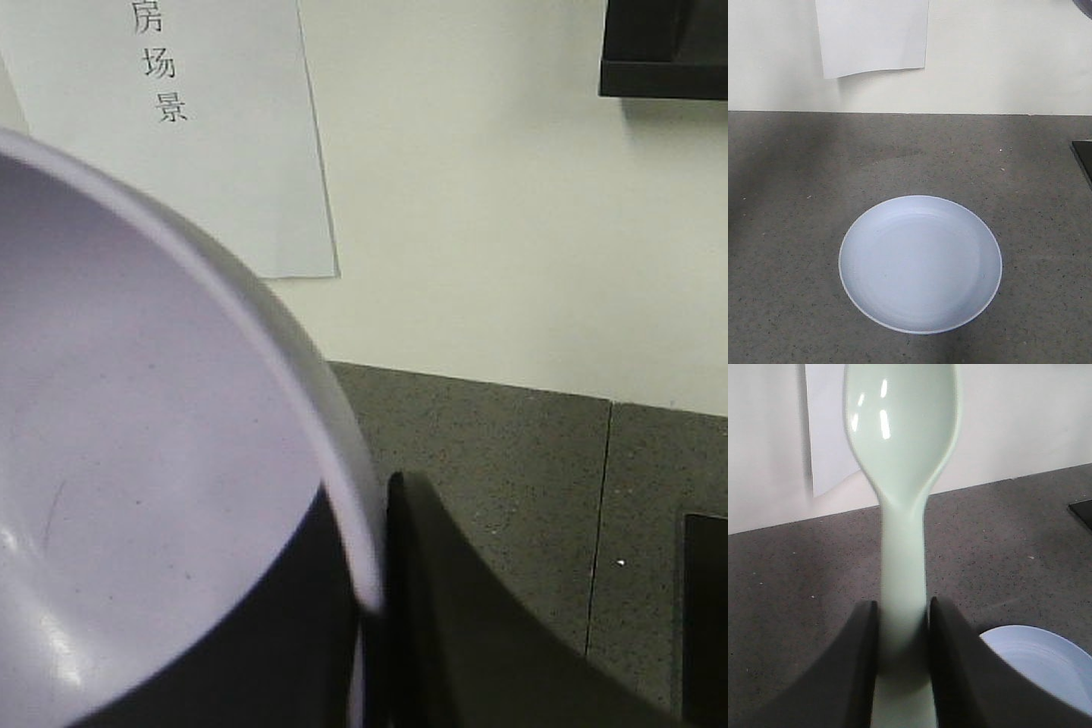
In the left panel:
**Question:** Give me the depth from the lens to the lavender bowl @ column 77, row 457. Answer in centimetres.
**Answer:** 16cm

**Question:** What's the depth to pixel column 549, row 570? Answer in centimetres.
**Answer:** 54cm

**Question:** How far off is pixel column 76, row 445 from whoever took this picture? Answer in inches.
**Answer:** 6in

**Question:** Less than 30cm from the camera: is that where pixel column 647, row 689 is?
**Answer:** No

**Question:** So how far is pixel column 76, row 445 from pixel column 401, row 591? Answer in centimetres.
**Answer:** 9cm

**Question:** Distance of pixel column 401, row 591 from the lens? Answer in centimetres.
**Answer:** 9cm

